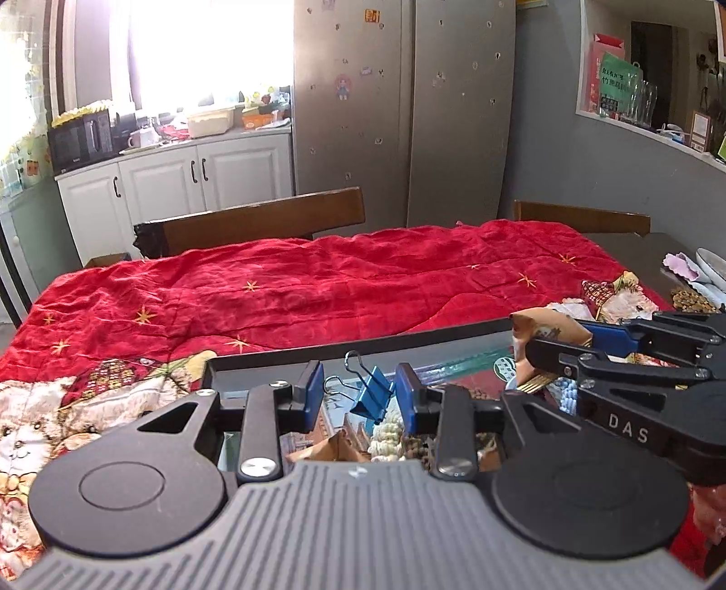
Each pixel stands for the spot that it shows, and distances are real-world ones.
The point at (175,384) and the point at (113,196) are 1.67 m apart.
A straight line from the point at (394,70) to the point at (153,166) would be 1.20 m long.
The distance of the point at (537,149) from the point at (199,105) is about 1.77 m.
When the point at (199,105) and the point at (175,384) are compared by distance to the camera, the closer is the point at (175,384).
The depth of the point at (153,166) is 1.35 m.
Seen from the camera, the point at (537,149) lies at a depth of 1.19 m.
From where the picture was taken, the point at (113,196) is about 1.37 m away.
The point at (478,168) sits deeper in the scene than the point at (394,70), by 0.27 m.
